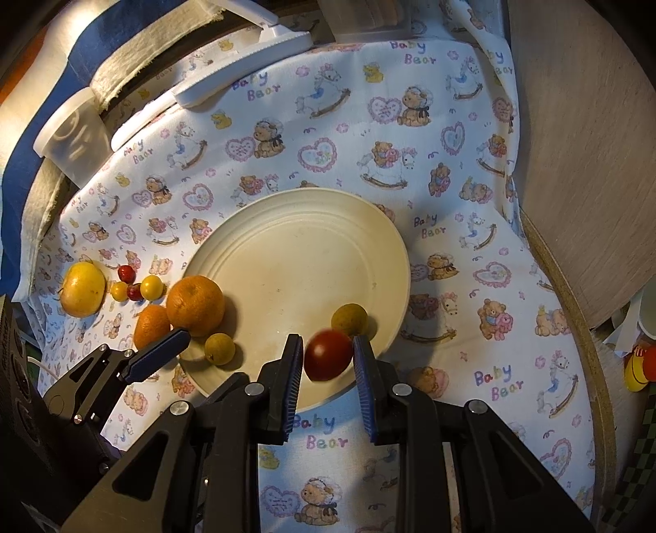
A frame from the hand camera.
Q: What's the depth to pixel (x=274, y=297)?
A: 19.3 cm, roughly.
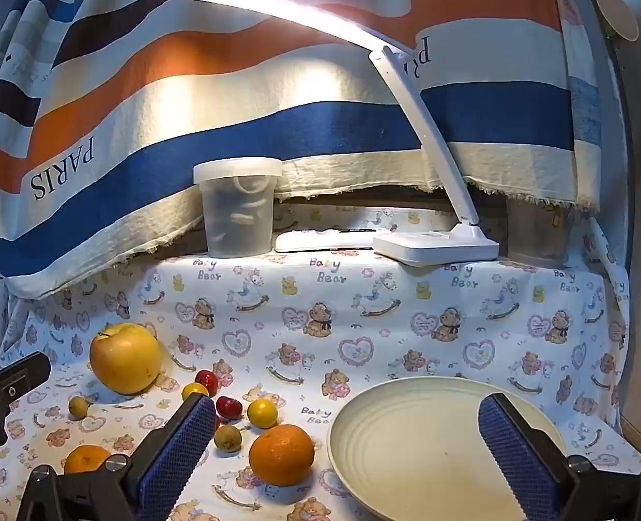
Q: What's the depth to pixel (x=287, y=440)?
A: 18.9 cm, roughly.
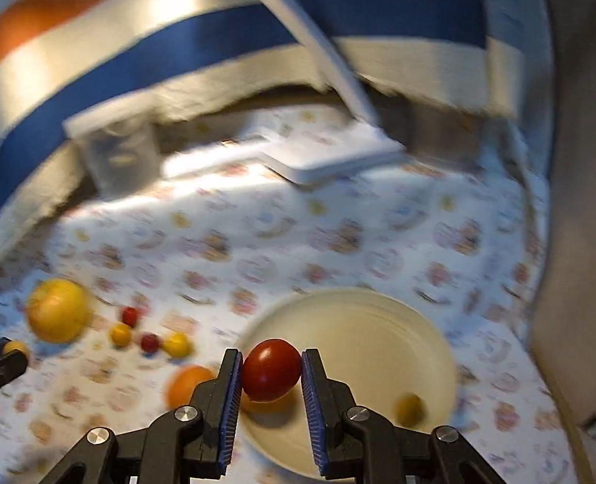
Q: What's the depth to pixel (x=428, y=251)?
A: 28.1 cm, roughly.
